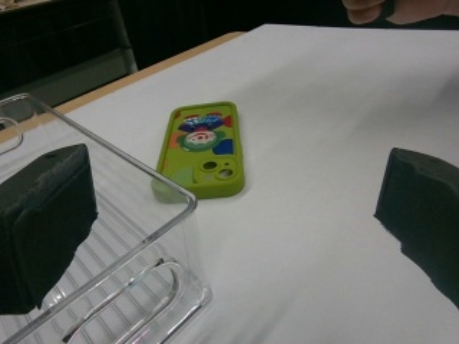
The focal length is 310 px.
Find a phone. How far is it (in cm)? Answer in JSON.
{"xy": [201, 154], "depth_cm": 28.5}
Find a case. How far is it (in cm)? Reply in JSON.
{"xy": [142, 254], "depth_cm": 12.3}
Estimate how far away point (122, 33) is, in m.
1.73
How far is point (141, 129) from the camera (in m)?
0.36
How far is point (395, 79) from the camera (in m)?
0.38
